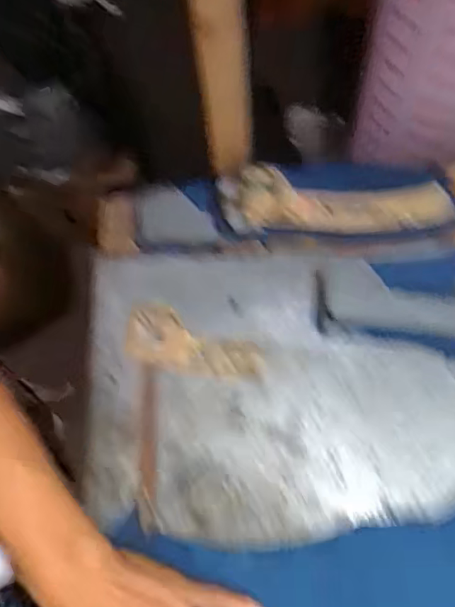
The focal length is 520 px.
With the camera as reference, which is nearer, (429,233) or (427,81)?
(429,233)

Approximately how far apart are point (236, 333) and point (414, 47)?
47.4 cm

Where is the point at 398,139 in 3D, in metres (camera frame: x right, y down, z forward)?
(0.298, -0.286, 0.891)

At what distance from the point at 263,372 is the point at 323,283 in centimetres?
10.1

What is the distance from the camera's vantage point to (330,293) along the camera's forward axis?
483 mm

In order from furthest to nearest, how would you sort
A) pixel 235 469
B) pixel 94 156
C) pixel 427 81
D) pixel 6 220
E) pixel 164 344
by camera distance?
1. pixel 6 220
2. pixel 94 156
3. pixel 427 81
4. pixel 164 344
5. pixel 235 469

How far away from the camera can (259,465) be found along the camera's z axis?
440mm

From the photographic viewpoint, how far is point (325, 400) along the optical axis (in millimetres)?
457

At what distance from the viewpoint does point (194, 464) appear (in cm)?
44.2

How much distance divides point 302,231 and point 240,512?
255mm

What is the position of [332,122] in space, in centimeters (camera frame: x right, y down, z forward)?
(24.6, -42.4, 120.7)

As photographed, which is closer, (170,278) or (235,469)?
(235,469)

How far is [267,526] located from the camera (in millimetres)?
423

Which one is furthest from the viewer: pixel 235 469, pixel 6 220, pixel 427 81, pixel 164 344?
pixel 6 220

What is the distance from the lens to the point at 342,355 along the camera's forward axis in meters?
0.471

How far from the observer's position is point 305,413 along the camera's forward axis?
1.486 ft

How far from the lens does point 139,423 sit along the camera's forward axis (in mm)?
456

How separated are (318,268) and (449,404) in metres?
0.167

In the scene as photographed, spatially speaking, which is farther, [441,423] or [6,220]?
[6,220]

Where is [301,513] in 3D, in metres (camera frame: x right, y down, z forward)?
(0.060, 0.170, 0.424)

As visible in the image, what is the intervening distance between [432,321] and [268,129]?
93.7cm

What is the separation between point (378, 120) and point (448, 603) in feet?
2.275

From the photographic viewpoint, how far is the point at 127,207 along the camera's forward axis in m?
0.545
